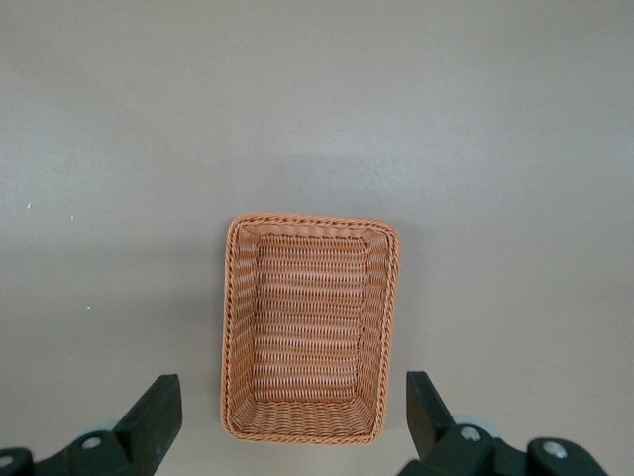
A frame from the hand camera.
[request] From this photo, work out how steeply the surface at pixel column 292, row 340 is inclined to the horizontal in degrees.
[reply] 1°
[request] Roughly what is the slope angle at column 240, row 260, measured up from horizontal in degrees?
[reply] 63°
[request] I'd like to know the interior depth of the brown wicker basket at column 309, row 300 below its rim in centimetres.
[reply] 5.8 cm
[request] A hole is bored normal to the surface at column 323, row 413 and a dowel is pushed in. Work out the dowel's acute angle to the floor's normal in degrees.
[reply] 71°
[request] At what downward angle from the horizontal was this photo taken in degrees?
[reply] 84°
